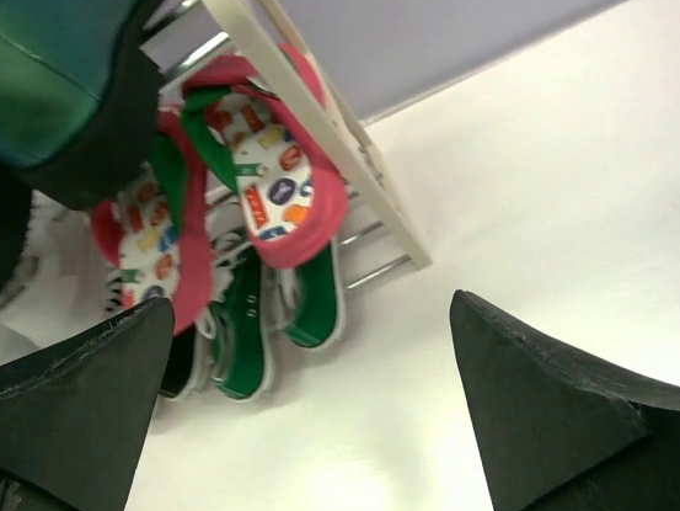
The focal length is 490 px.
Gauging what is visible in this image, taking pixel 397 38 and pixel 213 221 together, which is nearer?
pixel 397 38

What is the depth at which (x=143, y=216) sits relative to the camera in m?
0.44

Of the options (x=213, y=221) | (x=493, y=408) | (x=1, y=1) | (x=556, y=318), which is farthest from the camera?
(x=213, y=221)

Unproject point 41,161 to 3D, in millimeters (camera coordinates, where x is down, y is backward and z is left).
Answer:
(-44, -221, 140)

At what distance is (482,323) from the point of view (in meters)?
0.12

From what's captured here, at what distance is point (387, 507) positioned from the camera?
1.528 feet

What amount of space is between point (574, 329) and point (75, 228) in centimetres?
49.1

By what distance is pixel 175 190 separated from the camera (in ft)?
1.39

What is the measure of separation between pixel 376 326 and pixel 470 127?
27.1 cm

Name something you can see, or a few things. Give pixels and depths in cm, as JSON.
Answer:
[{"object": "flip-flops", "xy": [269, 179], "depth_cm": 38.2}]

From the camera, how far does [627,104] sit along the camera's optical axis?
1.704 feet

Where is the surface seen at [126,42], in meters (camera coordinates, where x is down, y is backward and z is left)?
(-0.115, -0.255, 0.116)

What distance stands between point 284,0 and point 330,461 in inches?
19.64

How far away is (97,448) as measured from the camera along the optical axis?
10.0 centimetres

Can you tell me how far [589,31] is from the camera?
1.895 ft

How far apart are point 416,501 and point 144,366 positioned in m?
0.41

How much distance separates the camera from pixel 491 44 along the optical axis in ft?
2.01

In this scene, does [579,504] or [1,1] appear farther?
[1,1]
